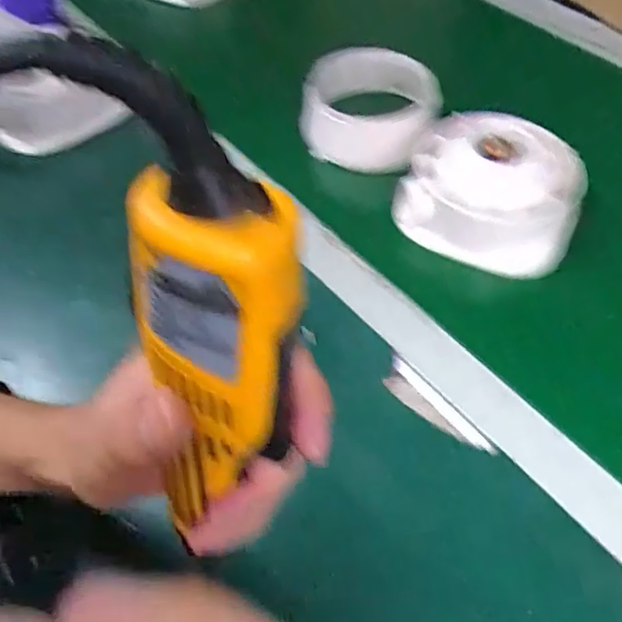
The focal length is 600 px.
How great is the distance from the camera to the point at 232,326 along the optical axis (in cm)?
14.4

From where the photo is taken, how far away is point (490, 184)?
467 mm

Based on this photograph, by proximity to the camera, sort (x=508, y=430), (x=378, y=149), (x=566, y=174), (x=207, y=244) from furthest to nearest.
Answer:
(x=378, y=149), (x=566, y=174), (x=508, y=430), (x=207, y=244)

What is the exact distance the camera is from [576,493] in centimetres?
36.8

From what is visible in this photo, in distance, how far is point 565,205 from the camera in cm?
45.6

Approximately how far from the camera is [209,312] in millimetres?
144

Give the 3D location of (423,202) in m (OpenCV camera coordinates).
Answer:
(0.091, -0.088, 0.487)

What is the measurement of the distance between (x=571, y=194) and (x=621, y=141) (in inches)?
9.42

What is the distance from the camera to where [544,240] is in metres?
0.474

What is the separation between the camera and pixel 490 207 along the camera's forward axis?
18.31 inches

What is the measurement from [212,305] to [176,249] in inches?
0.63

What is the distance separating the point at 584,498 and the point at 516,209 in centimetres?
21.3

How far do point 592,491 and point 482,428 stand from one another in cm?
7.4

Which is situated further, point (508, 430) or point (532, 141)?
point (532, 141)

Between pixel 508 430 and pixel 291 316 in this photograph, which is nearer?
pixel 291 316

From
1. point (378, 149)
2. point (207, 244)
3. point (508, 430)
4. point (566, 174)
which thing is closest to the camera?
point (207, 244)

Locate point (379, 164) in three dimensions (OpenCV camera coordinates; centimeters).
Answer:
(6.5, -13.9, 57.3)

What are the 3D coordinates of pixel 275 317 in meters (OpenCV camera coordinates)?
(-0.008, 0.002, 0.142)

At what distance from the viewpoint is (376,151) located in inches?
22.43

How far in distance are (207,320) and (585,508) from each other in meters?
0.311

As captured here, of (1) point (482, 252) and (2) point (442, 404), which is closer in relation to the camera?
(2) point (442, 404)

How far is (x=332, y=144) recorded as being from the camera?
58.4 centimetres

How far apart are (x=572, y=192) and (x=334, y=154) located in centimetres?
23.1
